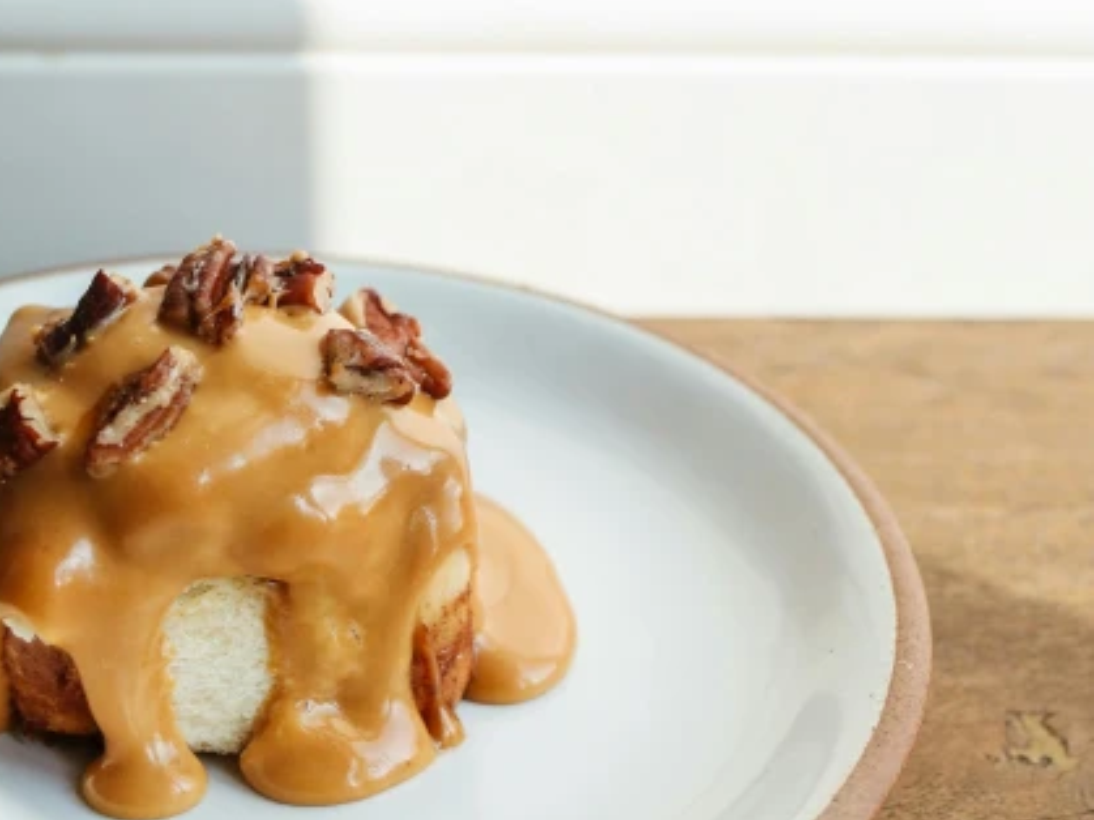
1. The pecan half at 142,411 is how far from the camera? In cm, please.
roughly 35.7 cm
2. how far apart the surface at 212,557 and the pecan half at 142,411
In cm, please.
roughly 2.2 cm
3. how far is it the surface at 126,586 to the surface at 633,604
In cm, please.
roughly 8.5 cm
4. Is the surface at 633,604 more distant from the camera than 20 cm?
yes
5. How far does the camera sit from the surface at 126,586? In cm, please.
roughly 36.1 cm
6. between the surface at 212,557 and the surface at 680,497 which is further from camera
the surface at 680,497
